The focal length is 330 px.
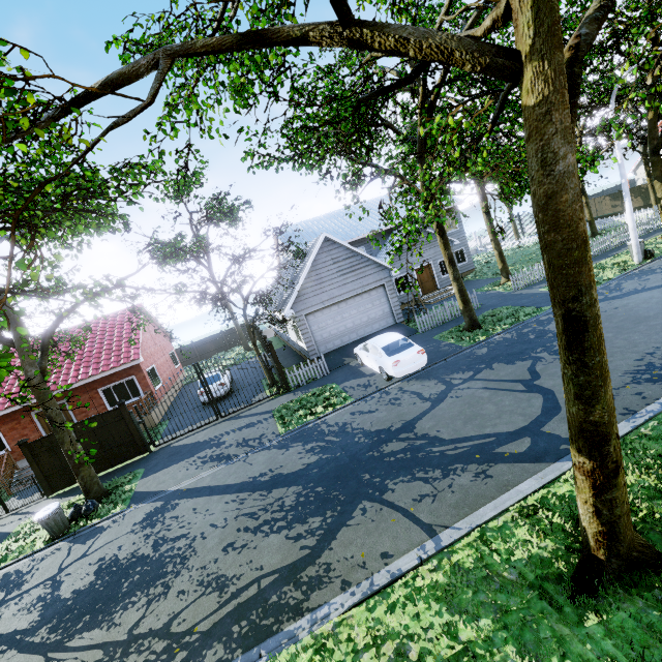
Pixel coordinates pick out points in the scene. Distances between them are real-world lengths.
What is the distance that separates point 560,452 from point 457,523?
2676mm

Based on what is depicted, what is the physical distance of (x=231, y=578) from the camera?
6.51 m

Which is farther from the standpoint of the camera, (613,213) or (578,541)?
(613,213)

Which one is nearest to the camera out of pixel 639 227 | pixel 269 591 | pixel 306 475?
pixel 269 591

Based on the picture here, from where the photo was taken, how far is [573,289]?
3531 mm

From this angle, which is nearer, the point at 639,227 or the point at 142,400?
the point at 142,400

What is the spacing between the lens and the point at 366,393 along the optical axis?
12.9 meters

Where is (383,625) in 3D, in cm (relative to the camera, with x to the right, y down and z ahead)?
(74, 418, 470)

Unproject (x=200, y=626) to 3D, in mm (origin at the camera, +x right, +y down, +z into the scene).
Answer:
(-2273, 5130, 5750)

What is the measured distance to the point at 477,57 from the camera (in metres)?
3.49

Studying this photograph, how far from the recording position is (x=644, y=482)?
210 inches

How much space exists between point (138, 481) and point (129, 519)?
8.26ft

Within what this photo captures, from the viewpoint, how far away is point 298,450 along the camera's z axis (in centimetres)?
1049

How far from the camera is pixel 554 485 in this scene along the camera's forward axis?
5.99 metres

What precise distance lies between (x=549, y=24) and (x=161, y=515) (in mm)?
12611

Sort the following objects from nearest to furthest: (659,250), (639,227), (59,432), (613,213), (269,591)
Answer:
(269,591) → (59,432) → (659,250) → (639,227) → (613,213)

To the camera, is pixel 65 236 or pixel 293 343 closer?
pixel 65 236

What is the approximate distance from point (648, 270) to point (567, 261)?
17.1 m

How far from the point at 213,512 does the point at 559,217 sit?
9.80m

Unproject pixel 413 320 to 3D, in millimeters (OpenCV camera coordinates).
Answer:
(5035, -665, 20266)

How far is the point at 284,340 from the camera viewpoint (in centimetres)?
2862

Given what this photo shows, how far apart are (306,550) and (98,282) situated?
6.93 meters

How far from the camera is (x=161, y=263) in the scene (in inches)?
634
